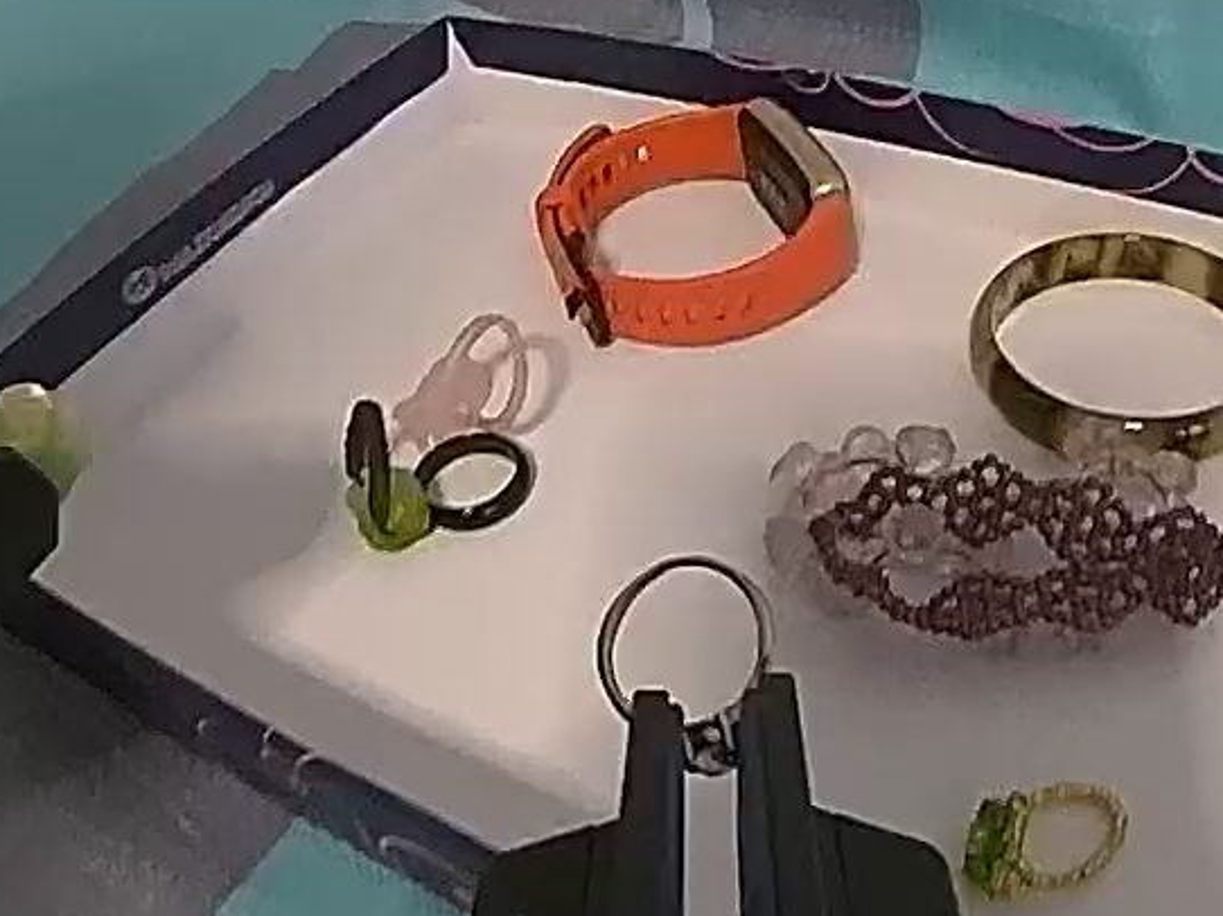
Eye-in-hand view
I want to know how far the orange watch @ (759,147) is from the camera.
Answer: 29.6 centimetres.
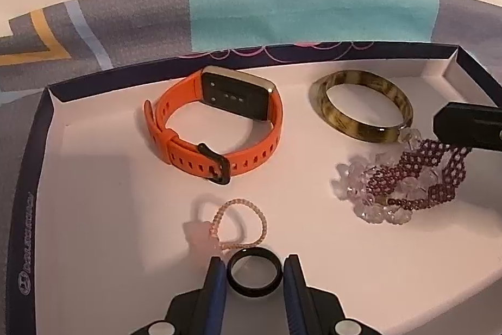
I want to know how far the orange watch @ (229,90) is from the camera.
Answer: 17.7 centimetres.
